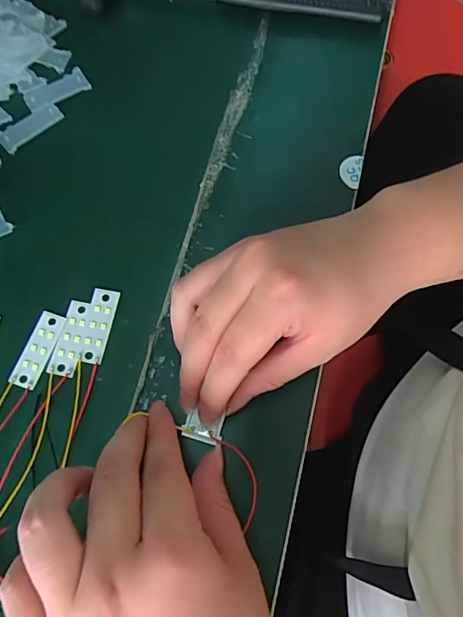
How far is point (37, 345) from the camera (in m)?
0.266
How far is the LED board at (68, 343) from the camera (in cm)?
27.0
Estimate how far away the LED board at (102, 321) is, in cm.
27.3
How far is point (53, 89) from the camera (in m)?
0.332
